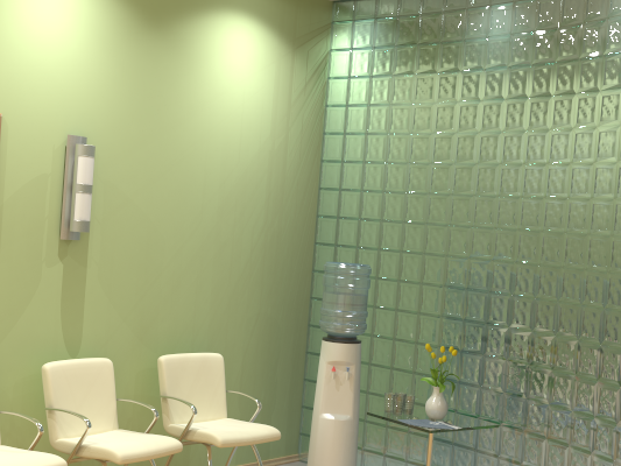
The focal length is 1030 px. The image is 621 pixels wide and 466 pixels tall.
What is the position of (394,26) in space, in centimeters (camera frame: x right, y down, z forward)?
(58, -142, 713)

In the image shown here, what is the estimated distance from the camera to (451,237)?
6683 mm

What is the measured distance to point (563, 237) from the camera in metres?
5.91

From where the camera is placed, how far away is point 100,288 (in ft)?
19.9

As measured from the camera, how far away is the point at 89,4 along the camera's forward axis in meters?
5.87

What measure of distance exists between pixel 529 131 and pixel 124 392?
9.53ft

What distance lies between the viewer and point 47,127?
5.71 meters

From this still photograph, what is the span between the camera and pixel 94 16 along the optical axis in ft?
19.4

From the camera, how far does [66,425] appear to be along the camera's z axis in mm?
5610

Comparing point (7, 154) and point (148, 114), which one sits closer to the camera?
point (7, 154)

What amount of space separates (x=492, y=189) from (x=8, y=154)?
9.43 feet

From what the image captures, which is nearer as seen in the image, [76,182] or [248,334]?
[76,182]

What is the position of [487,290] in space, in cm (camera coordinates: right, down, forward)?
(111, 36, 641)

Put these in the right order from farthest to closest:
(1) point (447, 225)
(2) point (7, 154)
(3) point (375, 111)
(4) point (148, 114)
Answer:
1. (3) point (375, 111)
2. (1) point (447, 225)
3. (4) point (148, 114)
4. (2) point (7, 154)

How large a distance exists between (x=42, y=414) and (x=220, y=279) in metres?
1.54

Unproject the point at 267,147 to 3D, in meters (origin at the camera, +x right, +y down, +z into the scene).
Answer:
(-0.29, -0.58, 7.08)

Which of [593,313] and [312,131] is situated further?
[312,131]

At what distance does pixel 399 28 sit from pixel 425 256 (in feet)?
5.21

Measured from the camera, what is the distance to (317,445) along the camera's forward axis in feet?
21.1

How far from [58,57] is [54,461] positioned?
2192 mm

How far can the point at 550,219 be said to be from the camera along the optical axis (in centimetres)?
602

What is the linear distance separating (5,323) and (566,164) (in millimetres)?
3247

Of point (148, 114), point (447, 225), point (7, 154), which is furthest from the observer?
point (447, 225)
